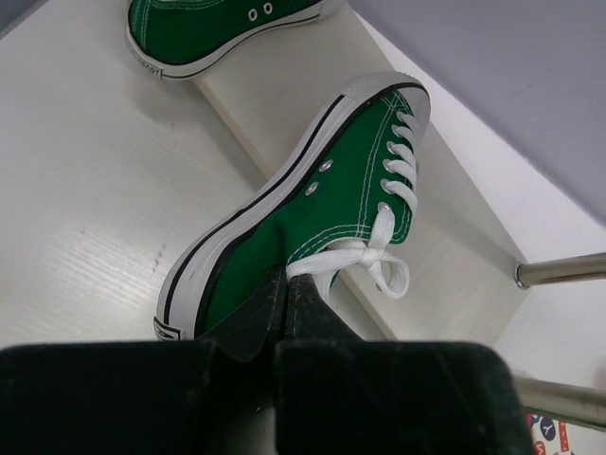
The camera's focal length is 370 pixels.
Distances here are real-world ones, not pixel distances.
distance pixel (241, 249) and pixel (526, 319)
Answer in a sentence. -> A straight line from pixel (241, 249) to pixel (526, 319) would be 19 inches long.
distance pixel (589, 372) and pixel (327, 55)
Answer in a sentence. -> A straight line from pixel (589, 372) to pixel (327, 55) would be 22 inches long.
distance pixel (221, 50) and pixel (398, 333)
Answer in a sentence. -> A straight line from pixel (221, 50) to pixel (398, 333) would be 11 inches long.
